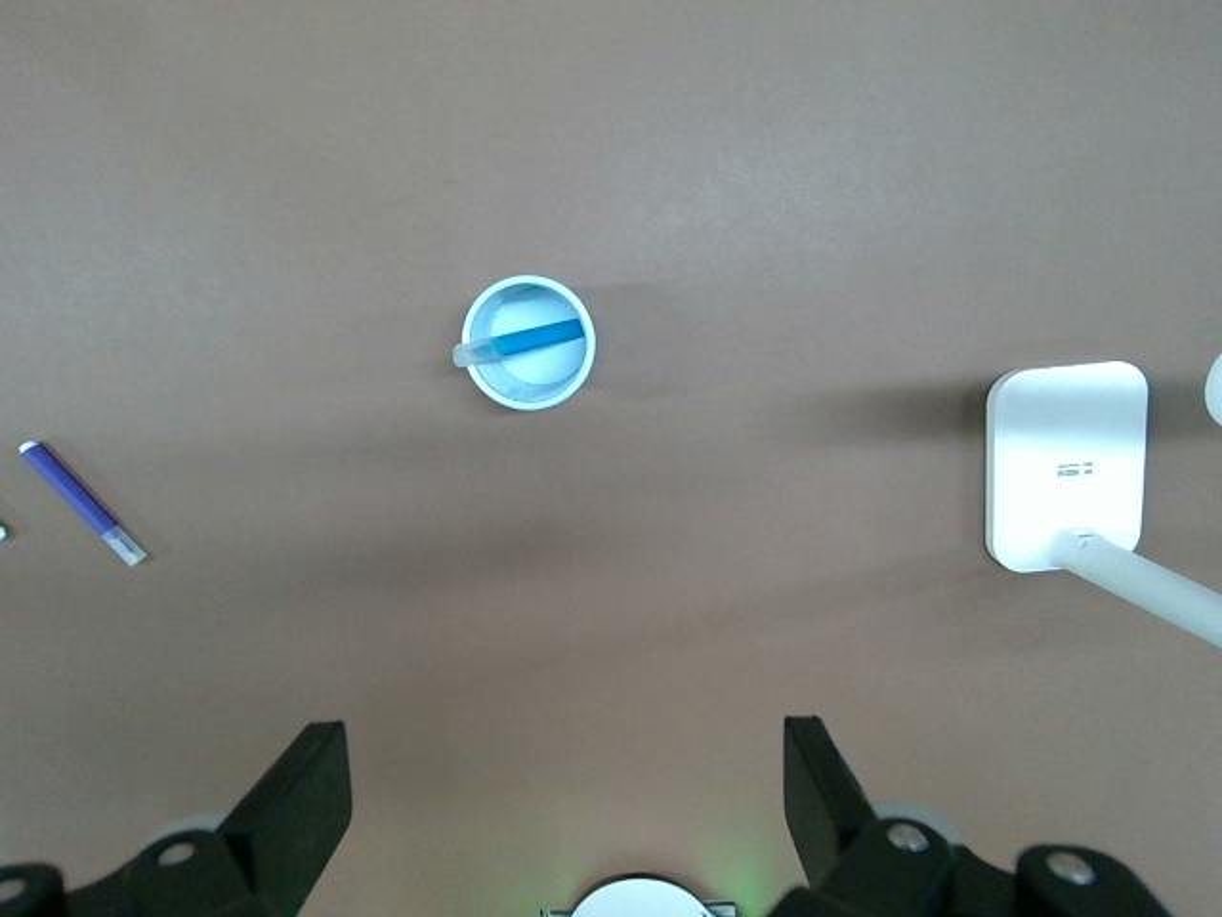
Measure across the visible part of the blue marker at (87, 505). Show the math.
True span ≈ 13.1 cm
Edges: (27, 443), (139, 560)
Apparent span = √((139 - 27)² + (560 - 443)²) = 162 px
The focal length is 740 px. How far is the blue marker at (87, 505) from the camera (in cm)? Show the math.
Depth = focal length · true span / apparent span = 740 · 13.1 / 162 = 59.8 cm
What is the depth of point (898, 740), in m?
0.66
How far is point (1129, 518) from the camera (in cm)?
59.1
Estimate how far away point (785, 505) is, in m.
0.62
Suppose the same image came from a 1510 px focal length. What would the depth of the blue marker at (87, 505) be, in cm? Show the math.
Depth = focal length · true span / apparent span = 1510 · 13.1 / 162 = 122.1 cm
